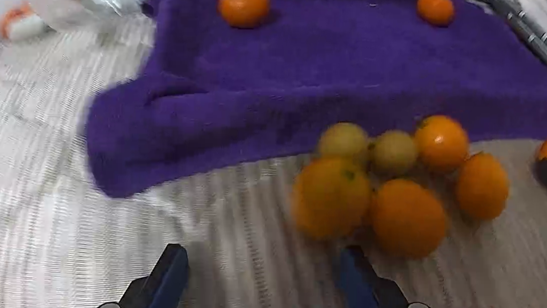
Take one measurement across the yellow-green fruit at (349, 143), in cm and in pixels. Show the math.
Actual size: about 2.3 cm
Edge pixels: (321, 136), (368, 148)
Size in the image = sqrt((368 - 321)^2 + (148 - 136)^2) = 49 px
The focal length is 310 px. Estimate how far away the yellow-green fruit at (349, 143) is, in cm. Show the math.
Depth = focal length * actual size / size in the image = 310 * 2.3 / 49 = 14.6 cm
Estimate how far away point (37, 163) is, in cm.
15.4
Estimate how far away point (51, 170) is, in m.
0.151
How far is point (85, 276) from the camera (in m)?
0.116
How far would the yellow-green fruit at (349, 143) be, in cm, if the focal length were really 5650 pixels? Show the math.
Depth = focal length * actual size / size in the image = 5650 * 2.3 / 49 = 265.2 cm
